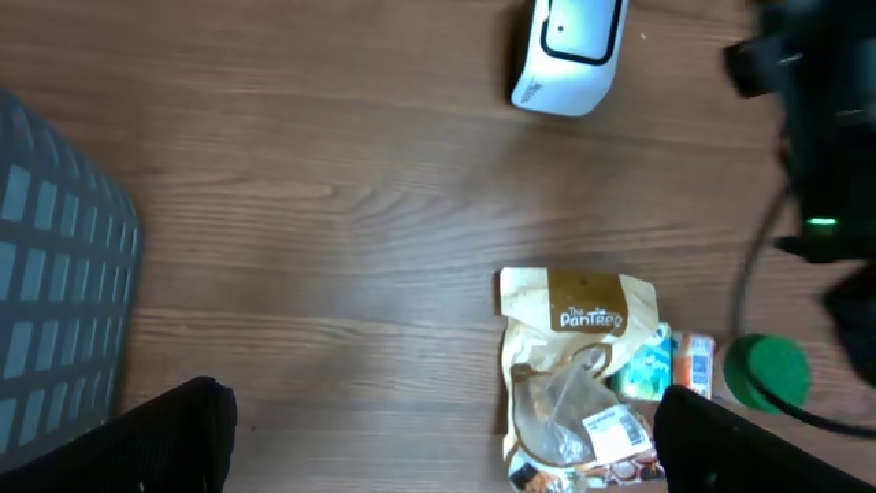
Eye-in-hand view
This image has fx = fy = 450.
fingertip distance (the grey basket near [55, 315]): 0.260 m.
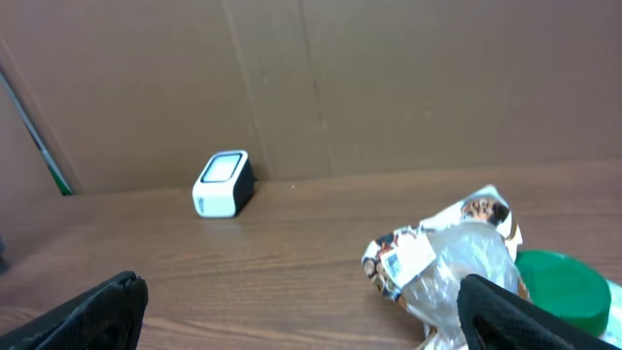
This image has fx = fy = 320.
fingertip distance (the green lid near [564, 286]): 0.227 m.
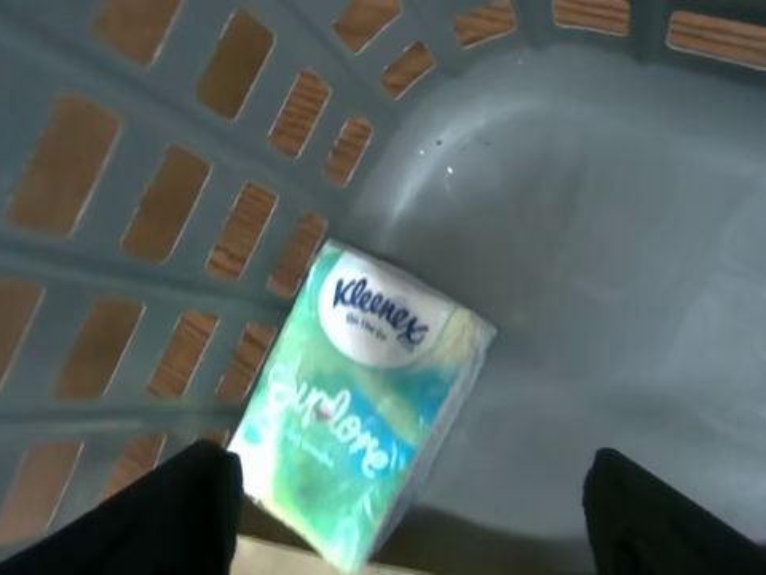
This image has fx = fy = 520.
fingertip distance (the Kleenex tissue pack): 0.042 m.
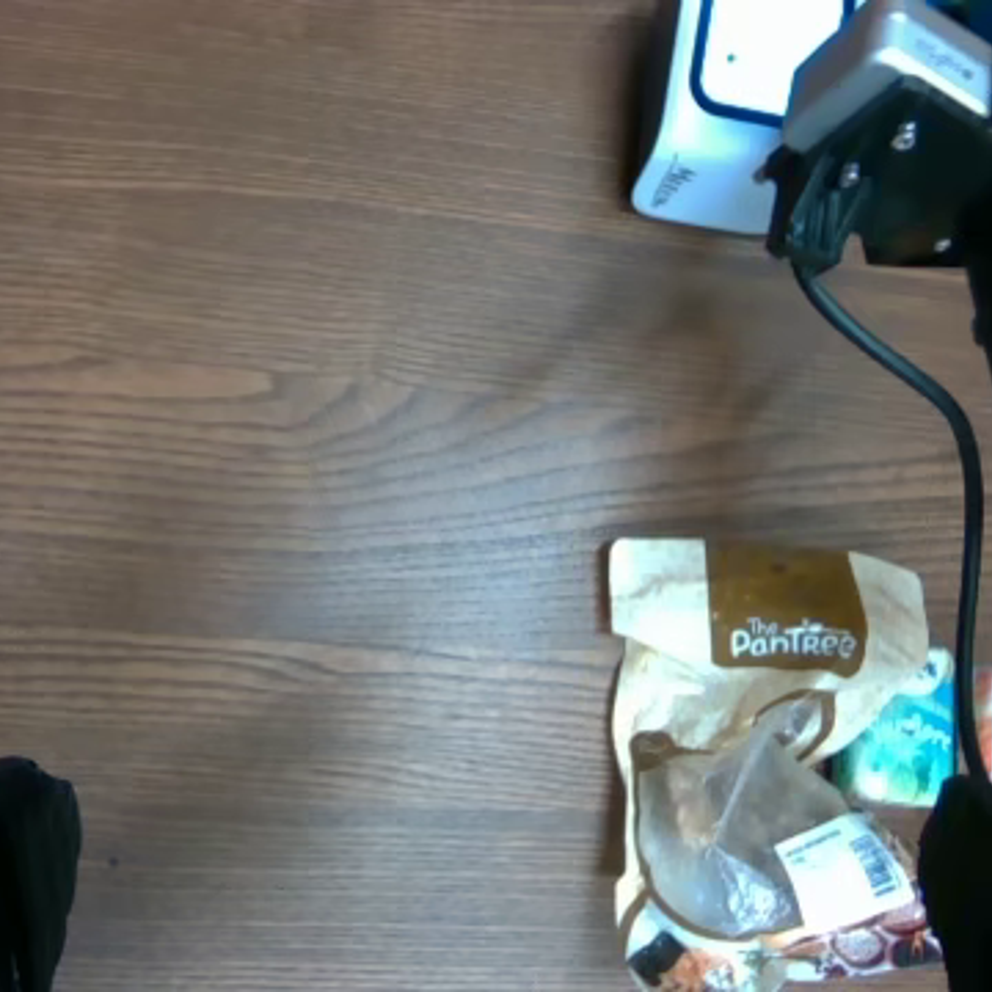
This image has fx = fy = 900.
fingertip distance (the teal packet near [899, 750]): 0.386 m.
